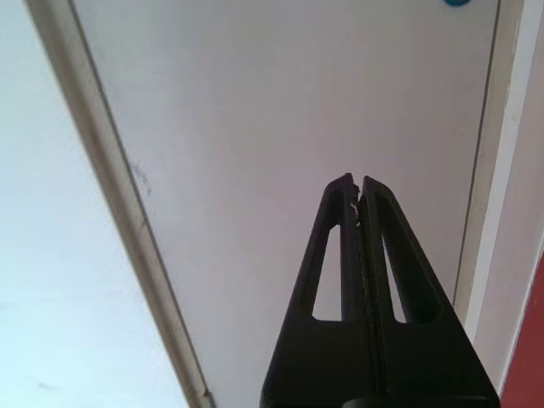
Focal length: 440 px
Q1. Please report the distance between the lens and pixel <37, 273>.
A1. 0.786 m

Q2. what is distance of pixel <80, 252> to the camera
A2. 0.764 m

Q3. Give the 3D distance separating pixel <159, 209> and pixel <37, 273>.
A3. 0.244 m

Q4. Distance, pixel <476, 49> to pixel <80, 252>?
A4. 0.698 m

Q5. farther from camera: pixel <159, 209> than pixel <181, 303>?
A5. no

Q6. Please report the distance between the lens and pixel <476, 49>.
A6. 0.589 m

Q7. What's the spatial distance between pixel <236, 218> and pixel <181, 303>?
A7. 0.237 m

